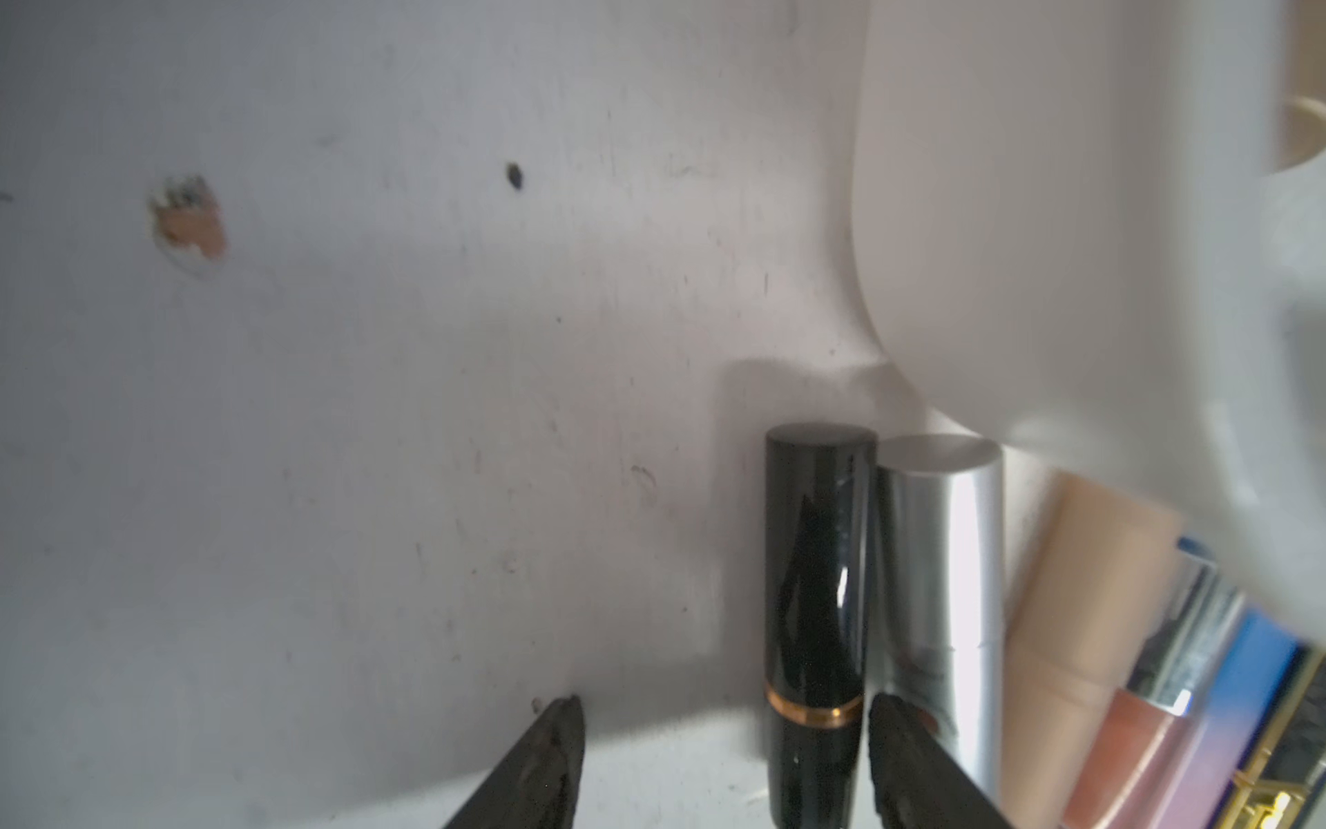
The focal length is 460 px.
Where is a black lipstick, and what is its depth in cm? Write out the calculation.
Location: (822, 513)
Endpoints: (766, 626), (865, 626)
Span in pixels = 865 - 766 = 99 px
Real span ≈ 1.8 cm
Distance = focal length · real span / span in pixels = 460 · 1.8 / 99 = 8.4 cm
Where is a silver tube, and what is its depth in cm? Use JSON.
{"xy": [941, 473], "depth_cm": 8.1}
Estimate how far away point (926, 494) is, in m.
0.083
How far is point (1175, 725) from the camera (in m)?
0.109
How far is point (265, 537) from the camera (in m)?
0.083
